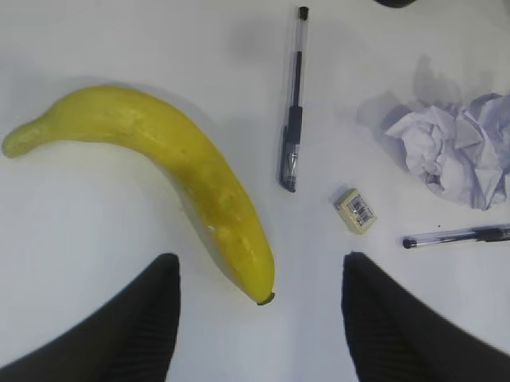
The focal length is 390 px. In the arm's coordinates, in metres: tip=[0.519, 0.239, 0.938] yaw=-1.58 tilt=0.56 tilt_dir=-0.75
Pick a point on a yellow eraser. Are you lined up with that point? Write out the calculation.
Yellow eraser: at (358, 215)
Where the gripper would land: (167, 230)
Offset right in the picture ≈ 0.151 m
Offset up in the picture ≈ 0.009 m
Picture right, in the arm's axes = (cos(yaw), sin(yaw)) = (cos(-1.58), sin(-1.58)) = (-0.009, -1.000)
Picture up, in the arm's axes = (-sin(yaw), cos(yaw)) = (1.000, -0.009)
Move = offset right × picture right + offset up × picture up = 0.151 × (-0.009, -1.000) + 0.009 × (1.000, -0.009) = (0.008, -0.151) m
Target = tip + move = (0.519, 0.239) + (0.008, -0.151) = (0.527, 0.088) m
Length of the move = √(0.008² + (-0.151)²) = 0.151 m
Lined up (within 0.02 m)? 0.151 ≥ 0.02, so no
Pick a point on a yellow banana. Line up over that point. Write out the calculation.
Yellow banana: at (128, 118)
Where the gripper would land: (167, 230)
Offset right in the picture ≈ -0.030 m
Offset up in the picture ≈ 0.070 m
Picture right, in the arm's axes = (cos(yaw), sin(yaw)) = (cos(-1.58), sin(-1.58)) = (-0.009, -1.000)
Picture up, in the arm's axes = (-sin(yaw), cos(yaw)) = (1.000, -0.009)
Move = offset right × picture right + offset up × picture up = -0.030 × (-0.009, -1.000) + 0.070 × (1.000, -0.009) = (0.070, 0.029) m
Target = tip + move = (0.519, 0.239) + (0.070, 0.029) = (0.589, 0.268) m
Length of the move = √(0.070² + 0.029²) = 0.076 m
Lined up before moving (within 0.02 m)? 0.076 ≥ 0.02, so no
